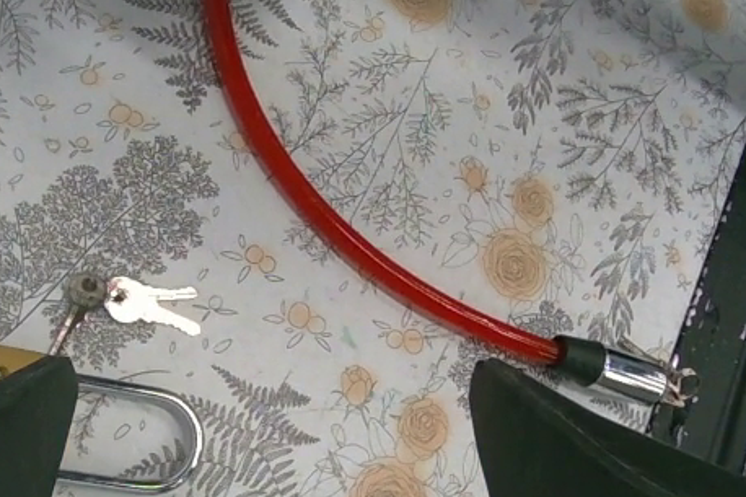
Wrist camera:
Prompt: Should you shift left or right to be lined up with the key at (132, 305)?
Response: left

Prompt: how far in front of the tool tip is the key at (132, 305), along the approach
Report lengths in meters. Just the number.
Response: 0.117

